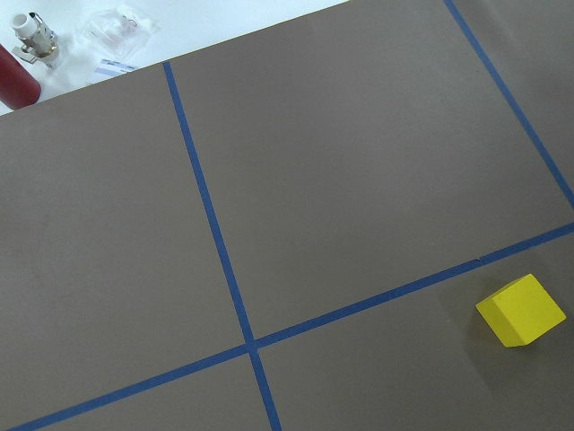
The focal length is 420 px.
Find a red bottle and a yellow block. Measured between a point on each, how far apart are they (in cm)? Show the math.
Red bottle: at (18, 73), depth ≈ 60.9 cm
Yellow block: at (520, 310), depth ≈ 39.8 cm
Difference across the image ≈ 68.8 cm
Depth difference = 60.9 − 39.8 = 21.1 cm
Total distance = √(difference across the image² + depth difference²) = √(68.8² + 21.1²) = 72.0 cm
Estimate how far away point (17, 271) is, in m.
0.49
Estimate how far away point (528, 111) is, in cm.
52.0
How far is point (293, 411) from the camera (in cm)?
42.7
